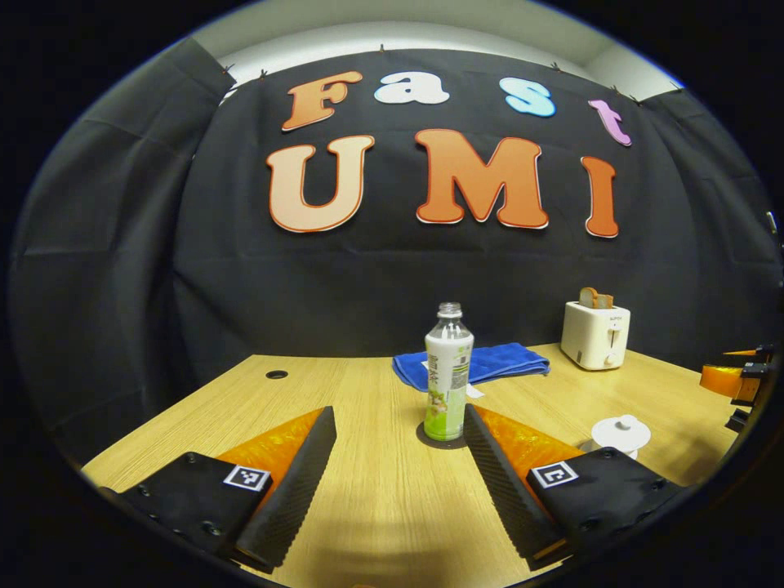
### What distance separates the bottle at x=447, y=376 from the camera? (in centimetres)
It's about 32 cm away.

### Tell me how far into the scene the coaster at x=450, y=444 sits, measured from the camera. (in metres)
Approximately 0.33 m.

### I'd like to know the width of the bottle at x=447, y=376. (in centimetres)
Probably around 5 cm.

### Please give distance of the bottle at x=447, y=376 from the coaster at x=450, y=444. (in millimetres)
Estimated: 136 mm.

